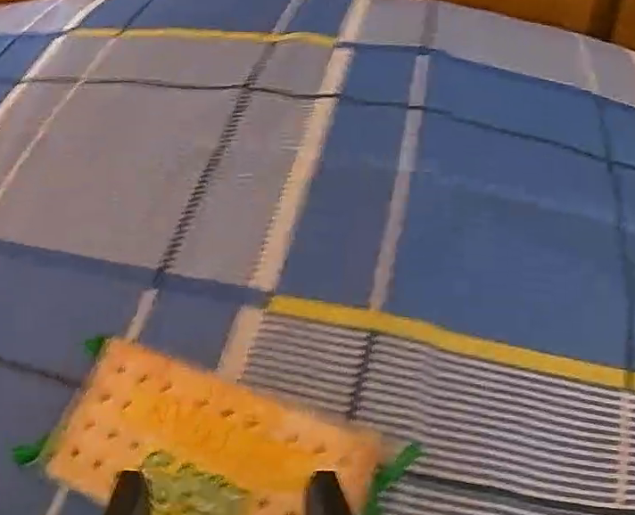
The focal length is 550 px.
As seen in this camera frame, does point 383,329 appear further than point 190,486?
Yes

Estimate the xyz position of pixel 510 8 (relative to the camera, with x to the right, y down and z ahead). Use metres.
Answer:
(0.128, -0.163, 0.315)

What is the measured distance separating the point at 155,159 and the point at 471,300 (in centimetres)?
13.9

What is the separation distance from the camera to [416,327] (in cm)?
17.7

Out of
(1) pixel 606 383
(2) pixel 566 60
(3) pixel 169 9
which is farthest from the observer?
(3) pixel 169 9

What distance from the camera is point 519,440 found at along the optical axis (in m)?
0.15

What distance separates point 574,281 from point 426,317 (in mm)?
61

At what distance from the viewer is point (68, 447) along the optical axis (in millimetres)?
151

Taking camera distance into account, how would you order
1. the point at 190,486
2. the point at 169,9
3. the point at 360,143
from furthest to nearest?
the point at 169,9 > the point at 360,143 > the point at 190,486

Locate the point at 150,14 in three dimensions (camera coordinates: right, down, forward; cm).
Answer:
(-9.4, -15.1, 30.1)

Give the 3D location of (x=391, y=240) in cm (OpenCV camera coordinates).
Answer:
(2.7, -0.7, 19.7)

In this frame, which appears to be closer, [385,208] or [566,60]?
[385,208]

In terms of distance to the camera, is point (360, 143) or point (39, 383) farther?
point (360, 143)

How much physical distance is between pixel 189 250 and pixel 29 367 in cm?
7.2

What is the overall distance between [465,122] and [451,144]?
0.02 m

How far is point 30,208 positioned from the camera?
0.698ft

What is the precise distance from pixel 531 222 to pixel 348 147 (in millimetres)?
79

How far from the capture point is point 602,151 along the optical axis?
0.23m

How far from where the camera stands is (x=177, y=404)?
0.515 feet

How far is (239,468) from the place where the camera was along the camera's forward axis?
14.5 centimetres

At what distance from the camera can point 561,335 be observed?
174mm

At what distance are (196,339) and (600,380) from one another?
5.40 inches

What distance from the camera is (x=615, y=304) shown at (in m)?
0.18
